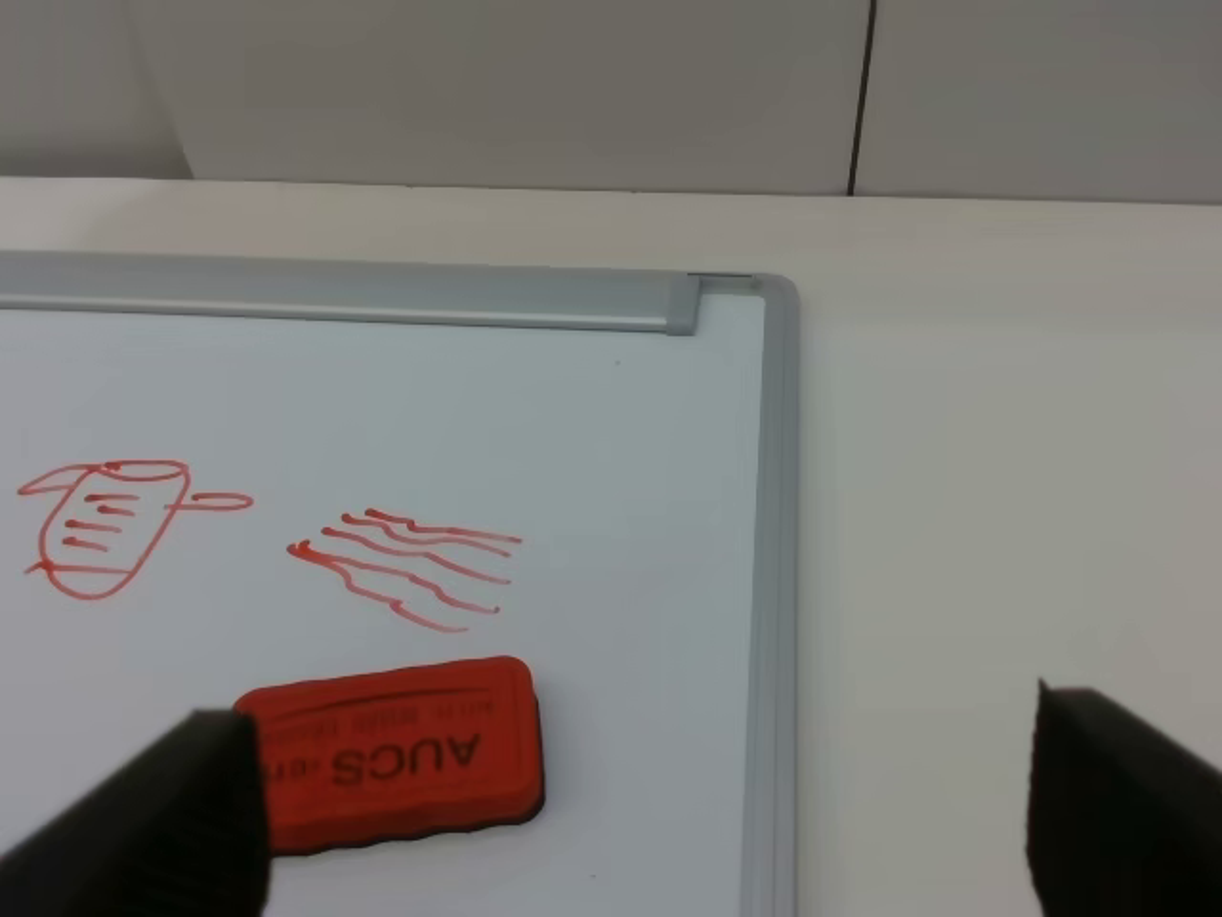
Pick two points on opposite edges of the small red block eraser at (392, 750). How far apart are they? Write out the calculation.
Actual size ≈ 5.7 cm
Opposite edges: (381, 672), (405, 839)
Size in the image = √((405 − 381)² + (839 − 672)²) = 169 px
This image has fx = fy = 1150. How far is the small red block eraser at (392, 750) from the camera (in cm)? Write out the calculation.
Depth = focal length × actual size ÷ size in the image = 1150 × 5.7 ÷ 169 = 38.8 cm
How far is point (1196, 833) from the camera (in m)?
0.09
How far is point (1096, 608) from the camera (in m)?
0.45
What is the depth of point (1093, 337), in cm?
56.7
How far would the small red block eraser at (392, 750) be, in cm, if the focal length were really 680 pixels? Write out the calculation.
Depth = focal length × actual size ÷ size in the image = 680 × 5.7 ÷ 169 = 22.9 cm
